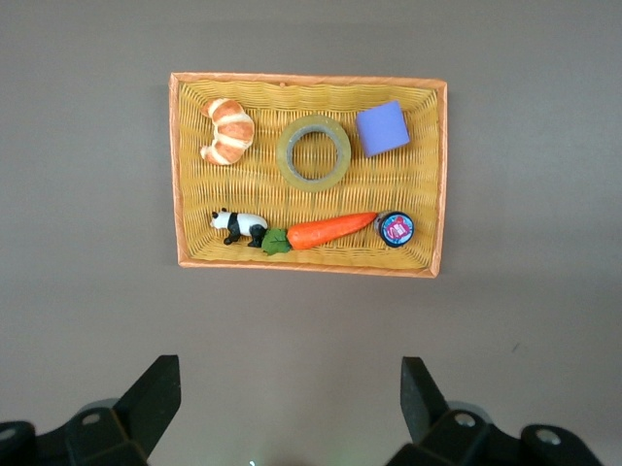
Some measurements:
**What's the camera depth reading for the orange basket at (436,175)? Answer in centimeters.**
about 54.5 cm

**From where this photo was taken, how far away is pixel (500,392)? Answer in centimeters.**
about 64.9 cm

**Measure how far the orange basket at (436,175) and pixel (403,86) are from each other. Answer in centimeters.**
about 13.4 cm

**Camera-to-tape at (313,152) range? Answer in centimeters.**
about 60.4 cm

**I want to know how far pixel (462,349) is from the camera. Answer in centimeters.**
about 64.1 cm

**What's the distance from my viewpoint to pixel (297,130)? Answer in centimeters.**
about 56.0 cm

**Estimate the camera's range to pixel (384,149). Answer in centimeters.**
about 53.5 cm

